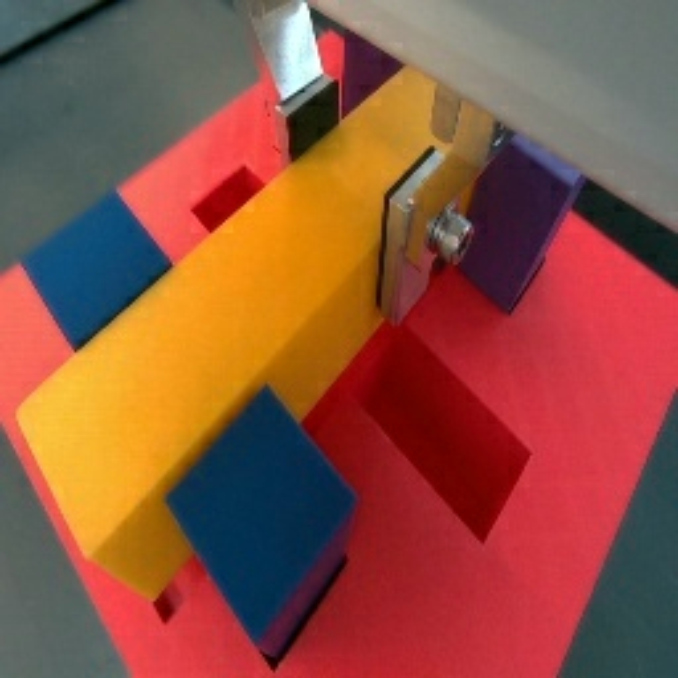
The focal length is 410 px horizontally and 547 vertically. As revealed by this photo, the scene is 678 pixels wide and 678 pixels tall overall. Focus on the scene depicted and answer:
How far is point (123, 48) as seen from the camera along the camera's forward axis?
33.3 cm

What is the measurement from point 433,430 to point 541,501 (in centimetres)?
5.8

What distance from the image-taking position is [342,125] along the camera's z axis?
140 mm

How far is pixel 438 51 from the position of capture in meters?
0.06

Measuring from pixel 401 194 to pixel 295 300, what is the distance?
34 mm

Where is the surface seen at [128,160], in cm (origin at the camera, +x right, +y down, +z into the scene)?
(-14.0, -9.3, 28.3)

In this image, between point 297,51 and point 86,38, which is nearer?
point 297,51

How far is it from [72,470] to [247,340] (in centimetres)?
4.3

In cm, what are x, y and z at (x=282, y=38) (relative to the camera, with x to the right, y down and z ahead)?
(-1.5, -6.6, 12.1)

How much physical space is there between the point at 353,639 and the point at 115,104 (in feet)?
1.04

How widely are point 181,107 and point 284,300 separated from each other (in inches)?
10.02

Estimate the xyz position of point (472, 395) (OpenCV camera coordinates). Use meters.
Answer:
(0.056, 0.017, 0.163)

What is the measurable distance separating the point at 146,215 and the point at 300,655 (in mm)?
155

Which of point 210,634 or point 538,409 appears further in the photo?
point 538,409

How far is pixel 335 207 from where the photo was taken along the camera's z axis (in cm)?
12.2

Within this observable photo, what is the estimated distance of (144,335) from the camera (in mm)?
102

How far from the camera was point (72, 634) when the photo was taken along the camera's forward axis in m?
0.17

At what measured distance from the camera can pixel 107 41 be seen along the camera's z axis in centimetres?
33.7

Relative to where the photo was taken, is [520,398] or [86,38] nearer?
[520,398]

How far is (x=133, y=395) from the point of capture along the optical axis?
9.5cm

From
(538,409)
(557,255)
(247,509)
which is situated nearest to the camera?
(247,509)

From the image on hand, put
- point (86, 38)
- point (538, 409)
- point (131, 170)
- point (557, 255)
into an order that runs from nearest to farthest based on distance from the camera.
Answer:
point (538, 409) → point (557, 255) → point (131, 170) → point (86, 38)

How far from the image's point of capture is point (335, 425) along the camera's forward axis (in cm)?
15.4
